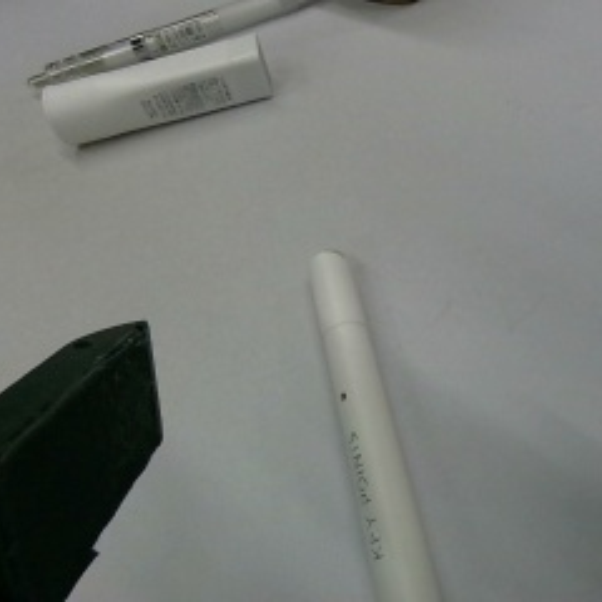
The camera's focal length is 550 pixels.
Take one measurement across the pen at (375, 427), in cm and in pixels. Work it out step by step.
Physical span ≈ 1.2 cm
Opposite edges: (344, 435), (393, 423)
Span in pixels = √((393 - 344)² + (435 - 423)²) = 50 px
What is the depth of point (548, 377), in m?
0.14
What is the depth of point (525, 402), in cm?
13.6
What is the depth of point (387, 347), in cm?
15.1
